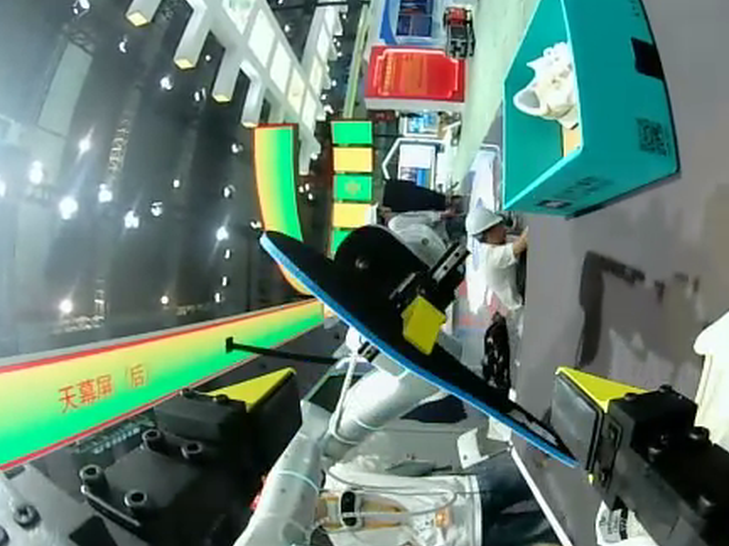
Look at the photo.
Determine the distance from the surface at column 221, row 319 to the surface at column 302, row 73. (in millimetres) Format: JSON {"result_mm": 5952}
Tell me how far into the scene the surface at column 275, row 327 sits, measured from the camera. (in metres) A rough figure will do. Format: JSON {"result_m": 8.23}
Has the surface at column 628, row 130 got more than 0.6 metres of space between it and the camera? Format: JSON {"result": false}
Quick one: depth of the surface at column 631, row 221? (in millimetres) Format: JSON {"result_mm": 394}
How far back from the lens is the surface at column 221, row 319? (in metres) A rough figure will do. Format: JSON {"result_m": 7.38}
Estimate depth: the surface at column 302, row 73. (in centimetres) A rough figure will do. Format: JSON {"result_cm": 757}
